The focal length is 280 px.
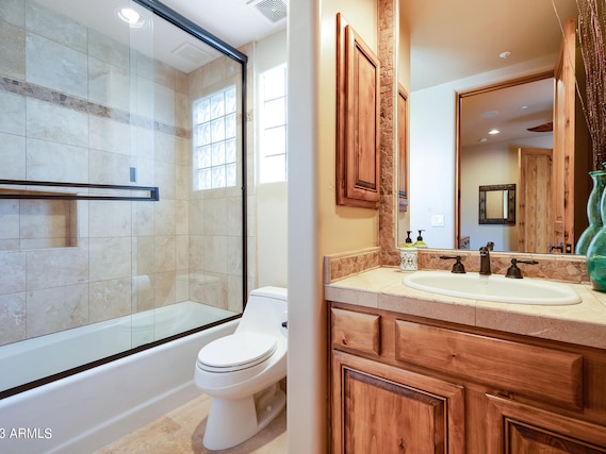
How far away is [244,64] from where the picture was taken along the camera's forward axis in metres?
2.33

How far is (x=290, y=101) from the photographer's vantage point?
107 cm

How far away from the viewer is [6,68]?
73.3 inches

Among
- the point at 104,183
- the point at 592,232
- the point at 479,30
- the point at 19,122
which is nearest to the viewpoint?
the point at 592,232

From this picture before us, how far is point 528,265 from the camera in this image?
112cm

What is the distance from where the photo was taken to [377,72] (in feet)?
4.56

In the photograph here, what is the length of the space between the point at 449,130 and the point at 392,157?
1.06 feet

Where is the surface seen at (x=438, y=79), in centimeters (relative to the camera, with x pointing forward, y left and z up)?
(140, -70, 77)

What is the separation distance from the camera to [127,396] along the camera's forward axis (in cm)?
164

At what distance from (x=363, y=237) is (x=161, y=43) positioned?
2292 mm

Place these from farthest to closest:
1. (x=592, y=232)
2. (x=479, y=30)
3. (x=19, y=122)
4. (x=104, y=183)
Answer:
(x=104, y=183) → (x=19, y=122) → (x=479, y=30) → (x=592, y=232)

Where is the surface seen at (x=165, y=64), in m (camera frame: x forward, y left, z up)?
(2.50, 1.19, 1.43)

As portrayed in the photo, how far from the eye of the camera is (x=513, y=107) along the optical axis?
1221 millimetres

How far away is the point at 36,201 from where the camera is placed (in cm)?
200

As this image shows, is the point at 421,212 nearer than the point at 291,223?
No

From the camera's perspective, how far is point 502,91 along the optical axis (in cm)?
125

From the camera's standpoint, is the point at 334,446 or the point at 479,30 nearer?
the point at 334,446

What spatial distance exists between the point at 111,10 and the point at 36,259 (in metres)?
1.81

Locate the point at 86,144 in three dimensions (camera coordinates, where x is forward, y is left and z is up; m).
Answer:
(2.18, 1.62, 0.63)

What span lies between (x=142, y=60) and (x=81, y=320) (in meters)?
2.11

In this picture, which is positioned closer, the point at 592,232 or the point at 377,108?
the point at 592,232

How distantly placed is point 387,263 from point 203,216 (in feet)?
5.99

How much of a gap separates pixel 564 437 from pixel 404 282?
0.57 meters
